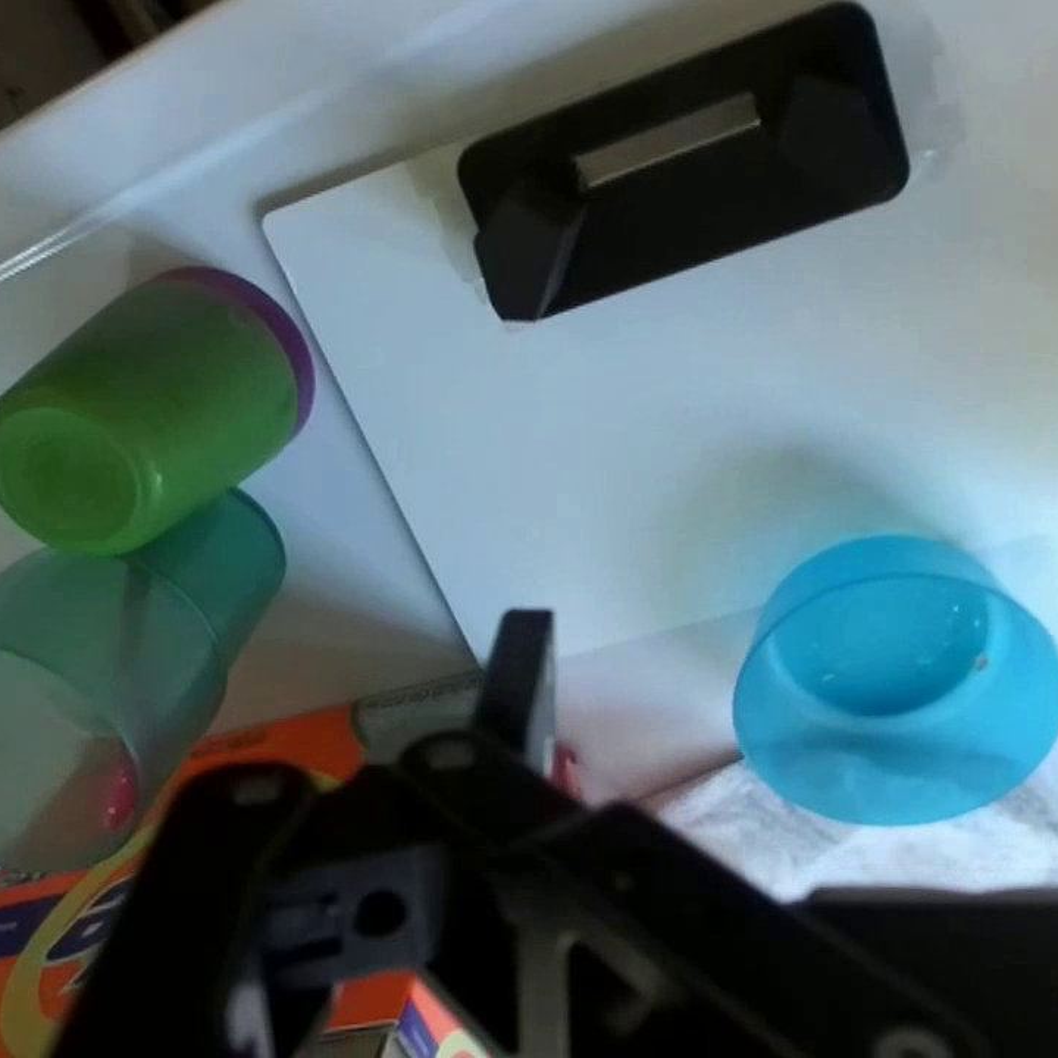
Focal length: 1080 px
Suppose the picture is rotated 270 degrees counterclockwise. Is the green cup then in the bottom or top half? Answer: top
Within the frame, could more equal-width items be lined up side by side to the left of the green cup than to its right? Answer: no
